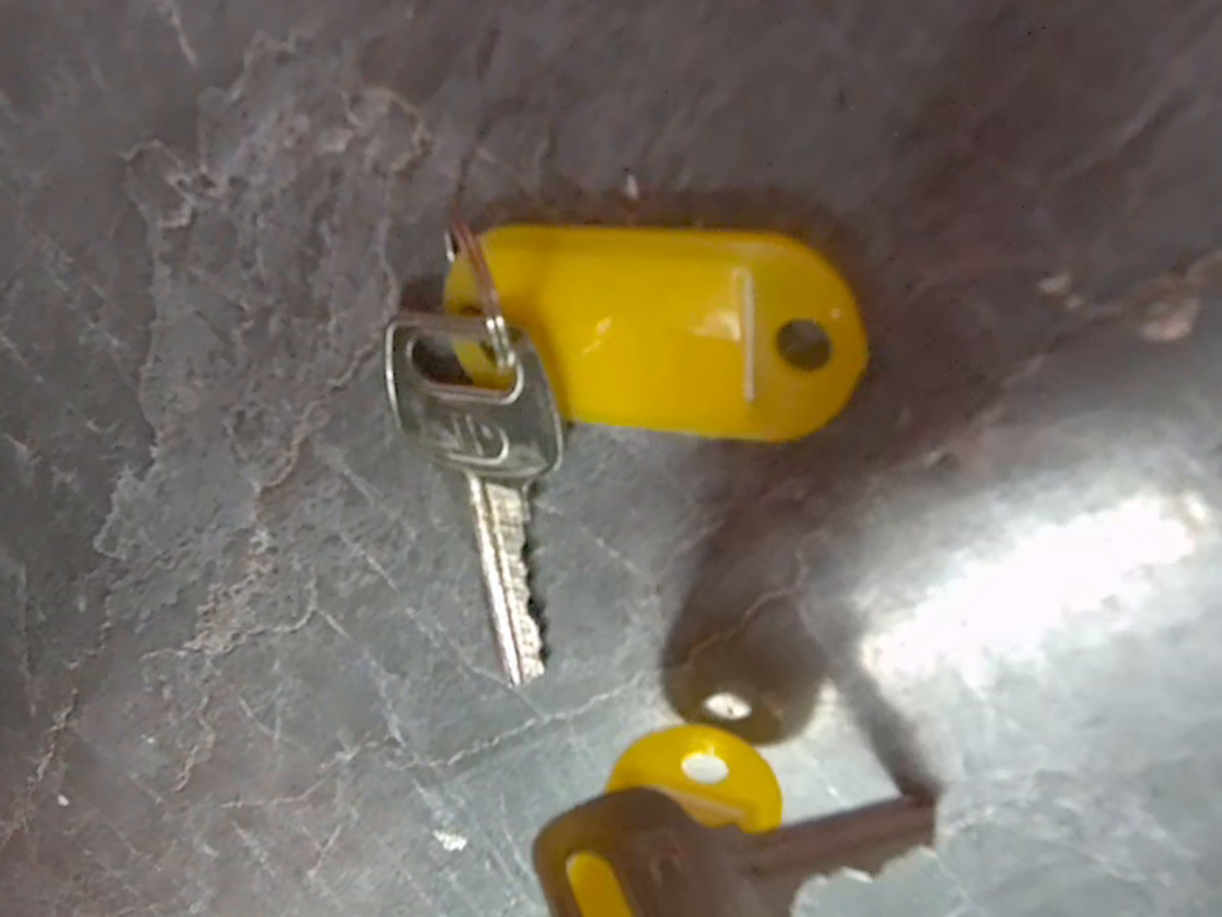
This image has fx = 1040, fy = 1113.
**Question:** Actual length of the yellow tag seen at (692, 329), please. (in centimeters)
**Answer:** Roughly 3.9 centimeters.

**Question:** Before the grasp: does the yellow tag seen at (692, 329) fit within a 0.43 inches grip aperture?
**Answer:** No.

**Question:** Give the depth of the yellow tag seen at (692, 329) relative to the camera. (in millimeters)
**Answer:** It's about 113 millimeters away.

